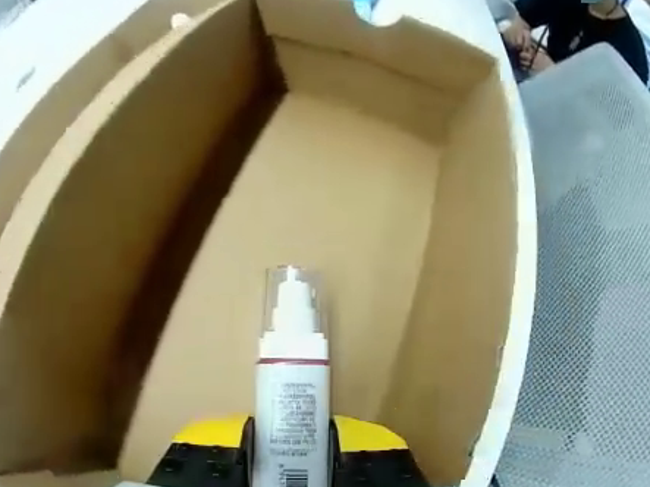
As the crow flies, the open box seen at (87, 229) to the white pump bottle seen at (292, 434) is 11.1 cm.
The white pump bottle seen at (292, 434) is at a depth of 8.9 cm.
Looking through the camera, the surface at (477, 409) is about 7.4 cm away.
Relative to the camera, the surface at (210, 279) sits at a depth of 16.0 cm.
